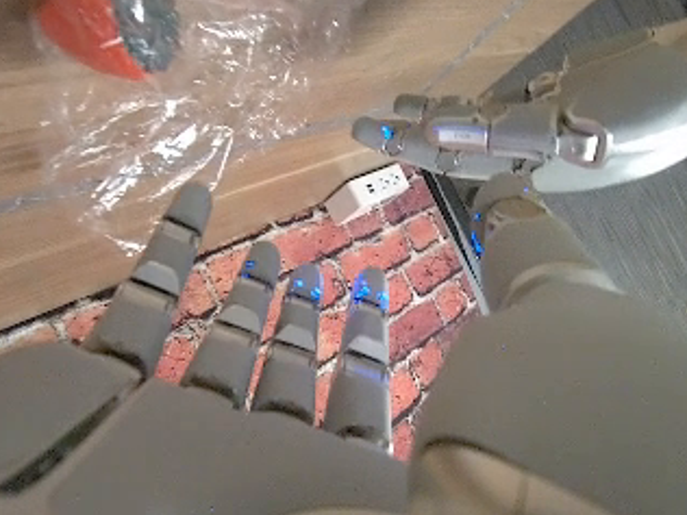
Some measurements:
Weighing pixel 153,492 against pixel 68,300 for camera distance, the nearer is pixel 153,492.
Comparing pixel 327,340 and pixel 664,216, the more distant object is pixel 664,216.
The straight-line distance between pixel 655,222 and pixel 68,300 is 174.0 cm.
